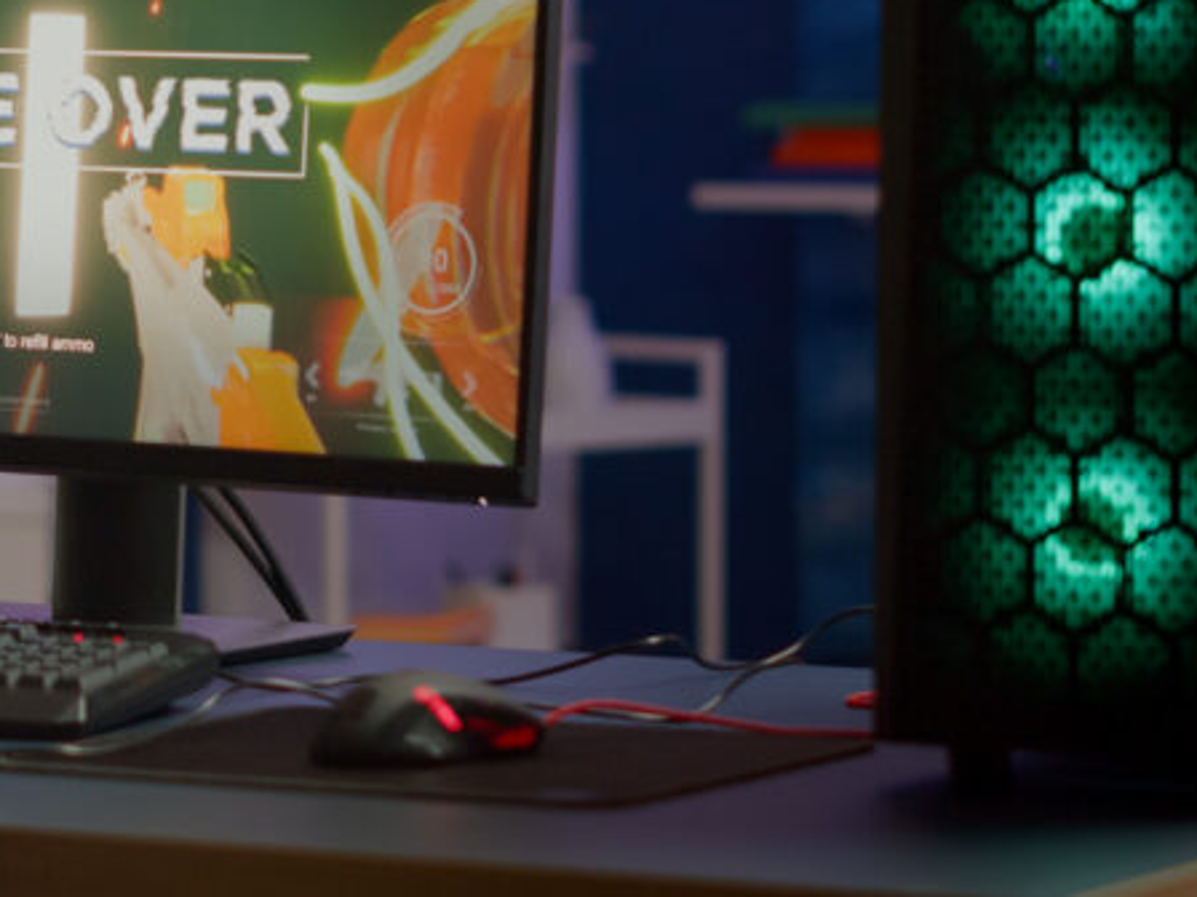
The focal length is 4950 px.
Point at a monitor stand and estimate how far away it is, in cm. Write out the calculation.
Position in the image: (148, 572)
Edges: (52, 527), (329, 650)
Span in the image = sqrt((329 - 52)^2 + (650 - 527)^2) = 303 px
True span ≈ 17.1 cm
Distance from the camera = focal length * true span / span in the image = 4950 * 17.1 / 303 = 279.4 cm
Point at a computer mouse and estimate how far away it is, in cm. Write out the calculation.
Position in the image: (423, 724)
Edges: (316, 730), (541, 719)
Span in the image = sqrt((541 - 316)^2 + (730 - 719)^2) = 225 px
True span ≈ 10.9 cm
Distance from the camera = focal length * true span / span in the image = 4950 * 10.9 / 225 = 239.8 cm
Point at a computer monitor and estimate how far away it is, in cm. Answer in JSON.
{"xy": [94, 121], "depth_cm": 271.7}
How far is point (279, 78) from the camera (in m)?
2.675
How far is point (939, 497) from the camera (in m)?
2.327
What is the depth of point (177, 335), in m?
2.692
